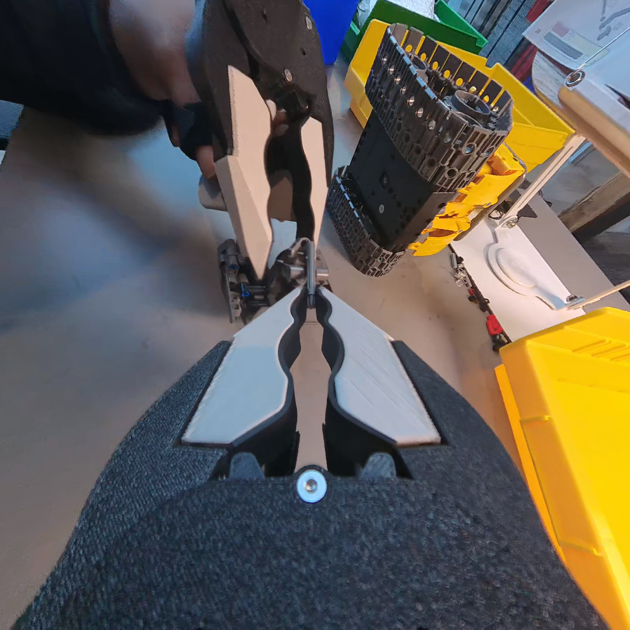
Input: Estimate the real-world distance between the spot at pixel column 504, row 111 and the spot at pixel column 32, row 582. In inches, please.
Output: Approx. 14.9 inches.
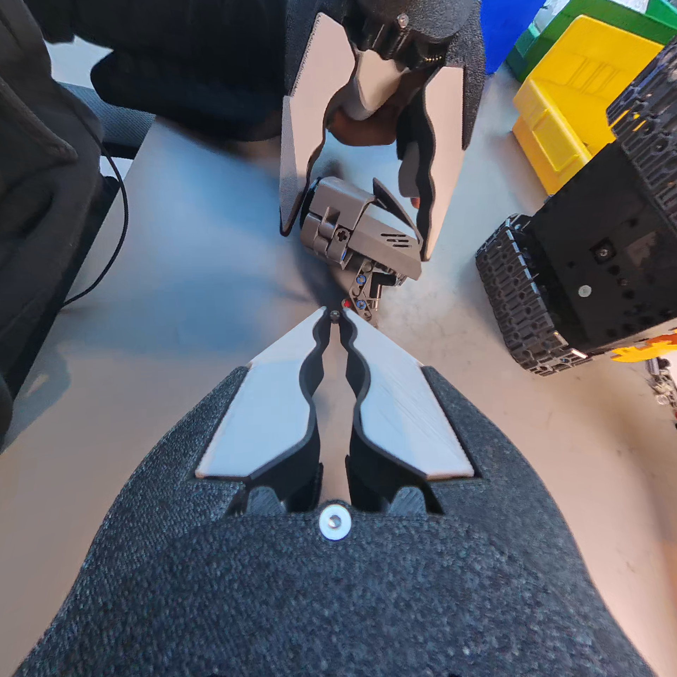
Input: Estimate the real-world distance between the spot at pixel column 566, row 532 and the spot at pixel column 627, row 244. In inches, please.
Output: Approx. 6.8 inches.
